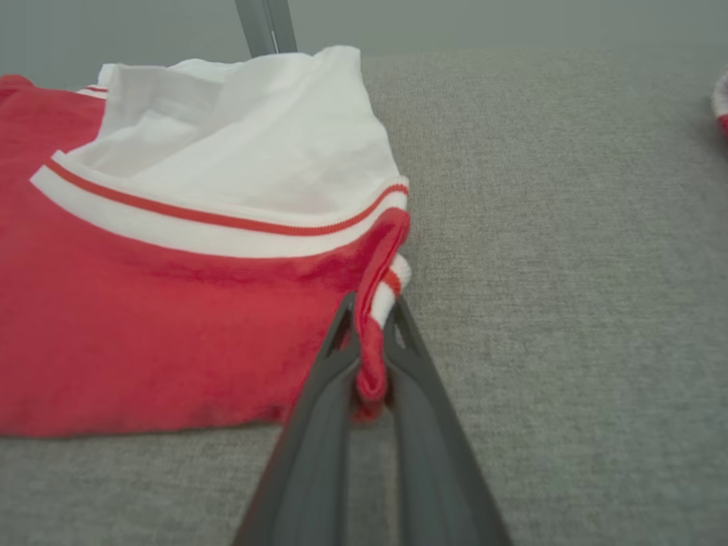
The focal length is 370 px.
1. Is point column 99, row 280 less than 0.3 m away from where the picture was taken? (yes/no)
Yes.
2. Assess if point column 156, row 411 is at a larger distance from the camera than point column 90, row 121. (yes/no)
No.
3. Not the pixel distance, the real one: how far is point column 632, row 441 from point column 99, row 280? [metres]
0.158 m.
4. What's the z-distance of point column 597, row 381 from the camera? [metres]
0.100 m.
5. Point column 632, row 441 is how far from the camera? [metres]
0.090 m.
6. Determine whether point column 669, row 194 is positioned at a distance of less than 0.19 m from the camera. (yes/no)
Yes.
7. Estimate the camera's range to point column 45, row 528. [metres]
0.088 m.
